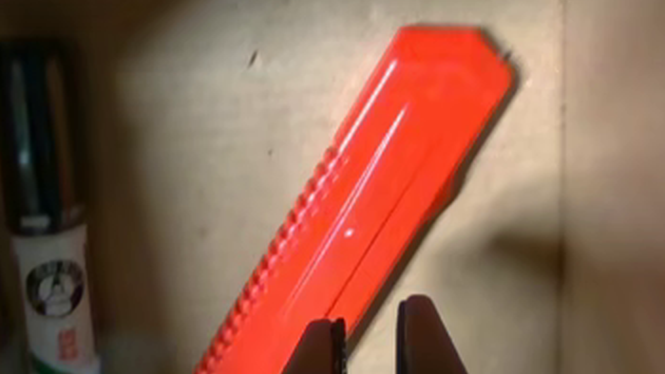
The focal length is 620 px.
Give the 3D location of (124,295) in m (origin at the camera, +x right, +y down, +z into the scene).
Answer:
(-0.049, 0.025, 0.150)

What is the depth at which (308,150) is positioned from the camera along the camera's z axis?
135 mm

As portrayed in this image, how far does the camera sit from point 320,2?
12.2 cm

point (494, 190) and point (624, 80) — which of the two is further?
point (494, 190)

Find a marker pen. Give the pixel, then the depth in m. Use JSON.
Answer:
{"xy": [56, 321], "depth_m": 0.140}

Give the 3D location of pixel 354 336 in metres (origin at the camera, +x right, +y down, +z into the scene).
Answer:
(0.005, 0.035, 0.150)

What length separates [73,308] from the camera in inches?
5.54

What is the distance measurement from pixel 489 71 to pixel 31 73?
9.0 centimetres

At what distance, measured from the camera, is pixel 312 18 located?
0.405 feet

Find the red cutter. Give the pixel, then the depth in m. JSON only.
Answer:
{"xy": [369, 196], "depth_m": 0.128}

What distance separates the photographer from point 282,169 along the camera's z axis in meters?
0.137

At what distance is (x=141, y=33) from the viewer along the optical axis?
12.8 centimetres

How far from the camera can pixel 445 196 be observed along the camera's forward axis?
0.432 feet

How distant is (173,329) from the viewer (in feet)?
0.503

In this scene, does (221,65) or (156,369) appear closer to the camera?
(221,65)

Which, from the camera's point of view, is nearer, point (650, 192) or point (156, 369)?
point (650, 192)

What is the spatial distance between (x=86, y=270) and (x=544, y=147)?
105 mm

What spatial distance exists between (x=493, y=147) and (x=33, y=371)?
11.4 cm

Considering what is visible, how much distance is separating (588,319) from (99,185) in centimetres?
11.0
